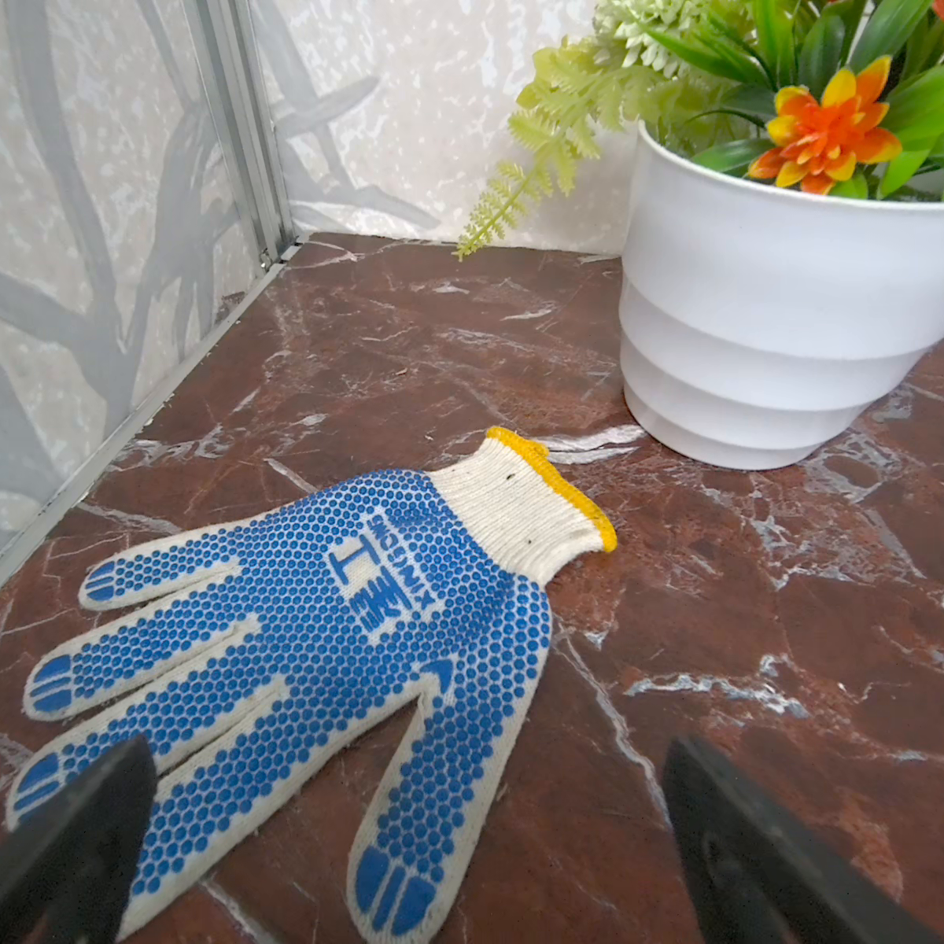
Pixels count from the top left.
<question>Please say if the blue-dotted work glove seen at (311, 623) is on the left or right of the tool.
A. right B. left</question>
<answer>B</answer>
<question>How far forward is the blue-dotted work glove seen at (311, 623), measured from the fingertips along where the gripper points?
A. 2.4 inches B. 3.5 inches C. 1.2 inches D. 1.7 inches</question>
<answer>B</answer>
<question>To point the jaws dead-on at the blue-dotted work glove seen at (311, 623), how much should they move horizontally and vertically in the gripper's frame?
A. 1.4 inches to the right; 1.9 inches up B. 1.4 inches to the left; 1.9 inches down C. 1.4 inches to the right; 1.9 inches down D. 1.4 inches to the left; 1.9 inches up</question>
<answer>B</answer>
